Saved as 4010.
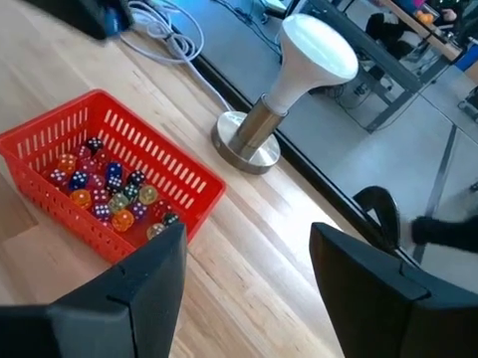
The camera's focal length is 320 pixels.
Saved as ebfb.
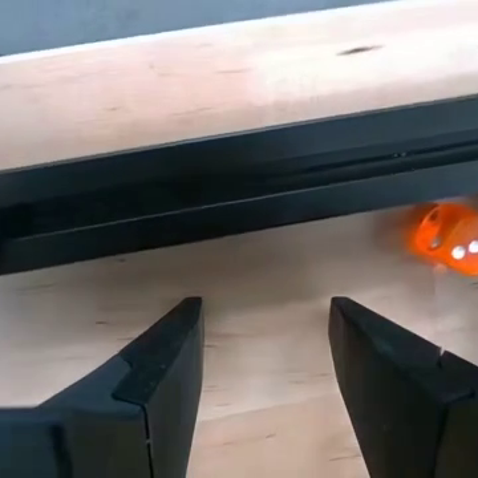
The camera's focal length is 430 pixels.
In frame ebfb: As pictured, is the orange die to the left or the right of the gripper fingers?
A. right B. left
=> A. right
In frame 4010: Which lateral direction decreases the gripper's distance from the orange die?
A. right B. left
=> B. left
